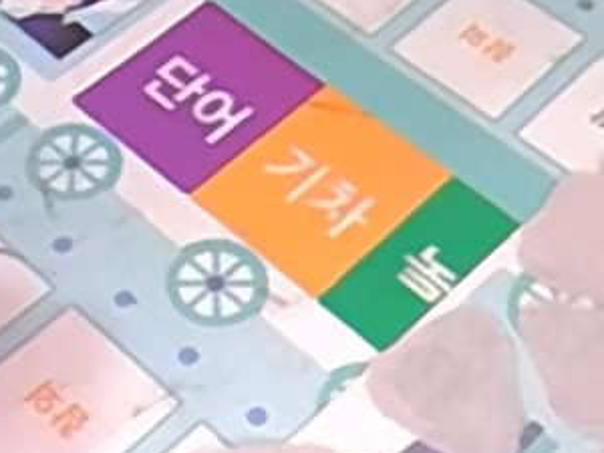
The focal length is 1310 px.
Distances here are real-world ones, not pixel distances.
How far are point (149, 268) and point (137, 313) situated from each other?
2.0 centimetres

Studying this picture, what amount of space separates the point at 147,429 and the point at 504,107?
0.21m

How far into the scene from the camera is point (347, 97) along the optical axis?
57.3 cm

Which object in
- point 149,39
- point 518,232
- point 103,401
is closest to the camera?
point 103,401

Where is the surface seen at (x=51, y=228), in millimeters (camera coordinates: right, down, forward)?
(-102, 1, 526)

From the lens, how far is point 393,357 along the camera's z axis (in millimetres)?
497

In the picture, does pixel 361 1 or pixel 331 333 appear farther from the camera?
pixel 361 1

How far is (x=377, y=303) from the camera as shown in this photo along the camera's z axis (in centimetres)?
51.3

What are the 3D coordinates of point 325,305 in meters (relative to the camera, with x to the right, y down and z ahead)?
(0.009, 0.031, 0.511)

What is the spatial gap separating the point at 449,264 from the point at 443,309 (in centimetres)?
2.2

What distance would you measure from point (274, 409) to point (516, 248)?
12.0 cm

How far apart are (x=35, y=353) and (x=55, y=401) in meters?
0.02

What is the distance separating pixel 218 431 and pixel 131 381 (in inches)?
1.50

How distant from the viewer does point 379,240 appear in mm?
530

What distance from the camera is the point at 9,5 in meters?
0.59

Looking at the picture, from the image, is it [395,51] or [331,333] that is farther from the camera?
[395,51]

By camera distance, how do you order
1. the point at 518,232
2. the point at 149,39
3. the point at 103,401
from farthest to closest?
the point at 149,39, the point at 518,232, the point at 103,401

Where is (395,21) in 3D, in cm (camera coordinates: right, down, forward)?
(4.2, -9.3, 60.0)

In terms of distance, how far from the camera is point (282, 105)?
0.57 meters

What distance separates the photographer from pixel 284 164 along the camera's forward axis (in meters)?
0.55

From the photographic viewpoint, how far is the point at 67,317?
0.50m

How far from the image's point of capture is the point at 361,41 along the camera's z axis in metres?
0.59

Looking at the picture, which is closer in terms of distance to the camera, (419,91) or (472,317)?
(472,317)
